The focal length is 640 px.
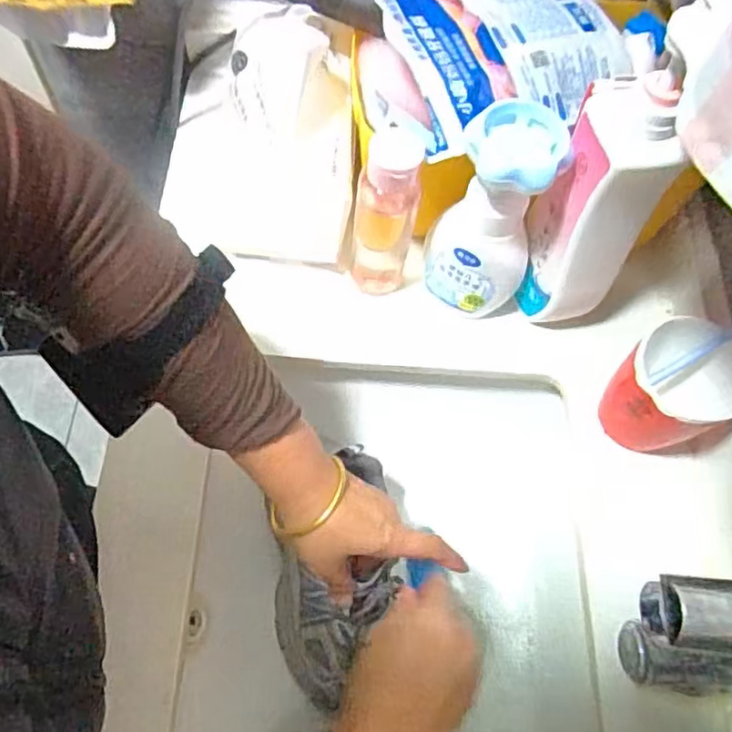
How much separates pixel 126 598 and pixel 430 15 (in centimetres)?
48.0

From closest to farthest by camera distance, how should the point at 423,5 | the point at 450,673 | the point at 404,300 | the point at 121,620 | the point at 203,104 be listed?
the point at 450,673
the point at 121,620
the point at 423,5
the point at 404,300
the point at 203,104

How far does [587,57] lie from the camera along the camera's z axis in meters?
0.490

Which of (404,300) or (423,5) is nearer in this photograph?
(423,5)

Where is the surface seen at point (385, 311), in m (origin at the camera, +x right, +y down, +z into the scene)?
(0.017, -0.048, 0.567)

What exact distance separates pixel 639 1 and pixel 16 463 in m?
0.637

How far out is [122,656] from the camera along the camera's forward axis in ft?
1.415

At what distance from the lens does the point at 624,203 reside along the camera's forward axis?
1.431 ft

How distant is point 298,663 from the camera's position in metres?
0.521

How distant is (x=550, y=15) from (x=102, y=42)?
1.233 ft

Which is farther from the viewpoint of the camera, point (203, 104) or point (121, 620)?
point (203, 104)

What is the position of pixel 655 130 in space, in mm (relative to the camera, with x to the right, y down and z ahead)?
(176, -143, 392)

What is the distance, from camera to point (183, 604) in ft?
1.502

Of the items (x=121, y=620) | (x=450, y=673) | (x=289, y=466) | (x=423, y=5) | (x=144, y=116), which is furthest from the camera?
(x=144, y=116)

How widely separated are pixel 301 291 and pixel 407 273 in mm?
101

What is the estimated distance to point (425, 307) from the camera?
566mm

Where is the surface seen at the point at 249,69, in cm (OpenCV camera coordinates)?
(-10.6, -27.1, 58.9)

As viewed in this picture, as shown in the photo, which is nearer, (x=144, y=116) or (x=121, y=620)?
(x=121, y=620)

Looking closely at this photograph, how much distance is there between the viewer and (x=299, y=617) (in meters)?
0.516

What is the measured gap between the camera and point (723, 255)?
0.543 m

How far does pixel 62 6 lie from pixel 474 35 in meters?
0.330

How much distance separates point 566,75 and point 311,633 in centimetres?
47.7

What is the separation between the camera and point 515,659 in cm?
58.9
